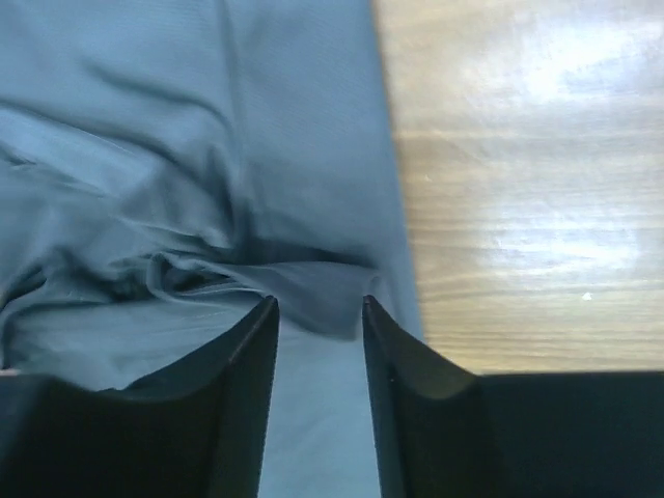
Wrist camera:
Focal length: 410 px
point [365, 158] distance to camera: 6.6 in
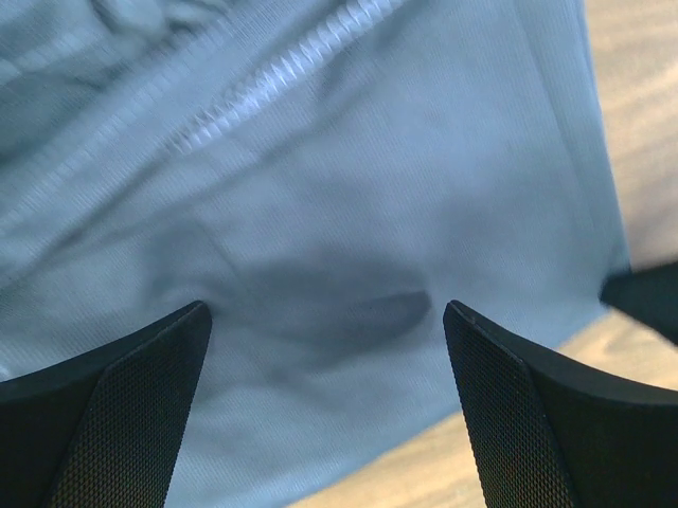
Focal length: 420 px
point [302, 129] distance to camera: 5.7 in
